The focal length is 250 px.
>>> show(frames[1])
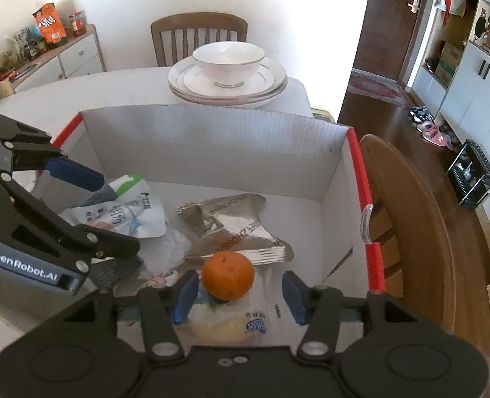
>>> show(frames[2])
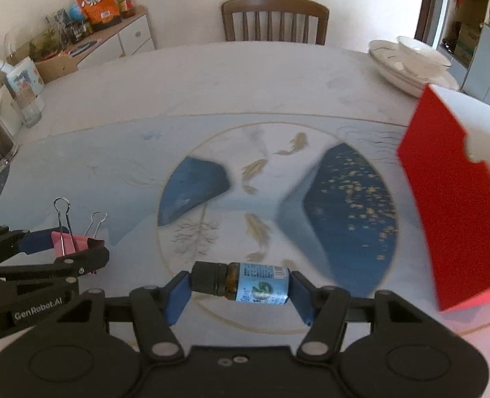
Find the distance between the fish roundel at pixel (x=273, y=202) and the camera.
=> around 0.25 meters
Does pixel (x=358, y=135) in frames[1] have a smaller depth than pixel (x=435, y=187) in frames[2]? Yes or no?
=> no
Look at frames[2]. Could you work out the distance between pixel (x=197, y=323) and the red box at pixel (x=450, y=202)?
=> around 0.24 meters
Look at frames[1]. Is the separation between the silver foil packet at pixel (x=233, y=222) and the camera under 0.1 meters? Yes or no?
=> no
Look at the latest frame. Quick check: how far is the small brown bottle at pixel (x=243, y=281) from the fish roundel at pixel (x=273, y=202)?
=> around 0.13 meters
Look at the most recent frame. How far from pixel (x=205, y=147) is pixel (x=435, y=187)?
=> around 0.26 meters
